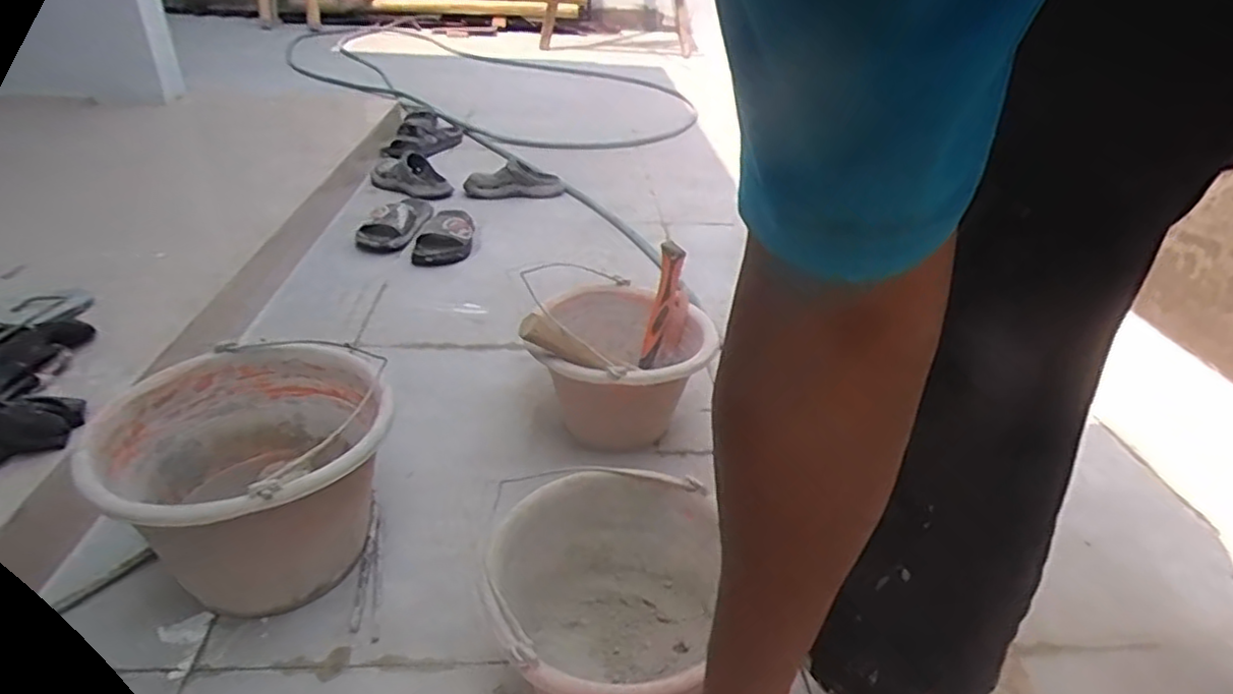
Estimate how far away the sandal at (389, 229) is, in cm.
158.7
